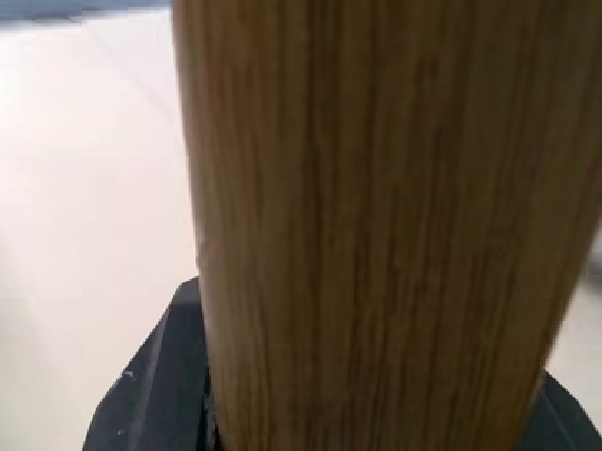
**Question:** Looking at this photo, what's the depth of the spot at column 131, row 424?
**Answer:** 5.9 centimeters

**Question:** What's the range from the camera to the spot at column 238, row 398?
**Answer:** 5.5 centimeters

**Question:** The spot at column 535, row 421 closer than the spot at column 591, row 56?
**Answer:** nope

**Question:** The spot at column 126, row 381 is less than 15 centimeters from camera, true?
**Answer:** yep

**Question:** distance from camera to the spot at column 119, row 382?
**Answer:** 6.4 centimeters

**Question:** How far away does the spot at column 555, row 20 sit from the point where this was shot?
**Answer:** 4.0 centimeters

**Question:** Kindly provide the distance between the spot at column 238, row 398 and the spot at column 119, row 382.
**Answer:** 1.7 centimeters

